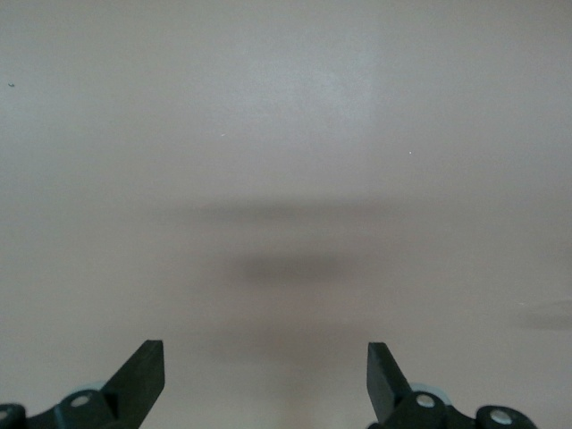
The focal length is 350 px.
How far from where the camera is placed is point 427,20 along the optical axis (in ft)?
1.513

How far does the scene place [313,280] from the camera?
21.79 inches

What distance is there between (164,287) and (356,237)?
0.321 metres

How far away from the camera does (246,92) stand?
491mm

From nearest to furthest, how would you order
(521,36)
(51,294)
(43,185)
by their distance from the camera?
(521,36), (43,185), (51,294)

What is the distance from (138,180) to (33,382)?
42.9cm

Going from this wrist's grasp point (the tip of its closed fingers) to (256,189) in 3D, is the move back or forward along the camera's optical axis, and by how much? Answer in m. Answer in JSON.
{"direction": "forward", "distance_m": 0.358}

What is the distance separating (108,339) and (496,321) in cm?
65.0

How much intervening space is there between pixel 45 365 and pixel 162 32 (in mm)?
591

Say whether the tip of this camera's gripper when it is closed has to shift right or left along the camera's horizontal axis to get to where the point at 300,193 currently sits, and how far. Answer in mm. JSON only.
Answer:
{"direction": "right", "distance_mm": 28}

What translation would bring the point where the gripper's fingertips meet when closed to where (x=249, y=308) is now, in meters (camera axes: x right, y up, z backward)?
(-0.054, -0.086, -0.405)

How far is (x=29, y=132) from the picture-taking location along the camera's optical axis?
51.4 cm

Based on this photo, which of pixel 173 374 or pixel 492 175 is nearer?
pixel 492 175

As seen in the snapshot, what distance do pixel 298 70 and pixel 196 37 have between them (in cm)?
14.8

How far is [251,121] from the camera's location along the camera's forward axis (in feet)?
1.640

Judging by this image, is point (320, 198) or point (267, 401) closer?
point (320, 198)

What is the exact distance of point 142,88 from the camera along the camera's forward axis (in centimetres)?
49.4

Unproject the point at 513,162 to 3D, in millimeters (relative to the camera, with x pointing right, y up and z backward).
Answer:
(327, 82, -500)

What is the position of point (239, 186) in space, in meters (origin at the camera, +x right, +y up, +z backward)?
(-0.073, 0.048, -0.523)

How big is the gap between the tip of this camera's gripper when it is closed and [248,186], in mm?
378

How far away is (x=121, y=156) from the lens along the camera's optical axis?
0.518 metres

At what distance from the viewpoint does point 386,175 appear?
511 millimetres

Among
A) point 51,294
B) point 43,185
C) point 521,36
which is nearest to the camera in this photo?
point 521,36

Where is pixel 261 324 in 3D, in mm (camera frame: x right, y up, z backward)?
(-45, -177, -575)

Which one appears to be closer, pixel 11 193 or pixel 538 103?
pixel 538 103

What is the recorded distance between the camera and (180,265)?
556mm

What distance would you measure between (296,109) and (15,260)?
515mm
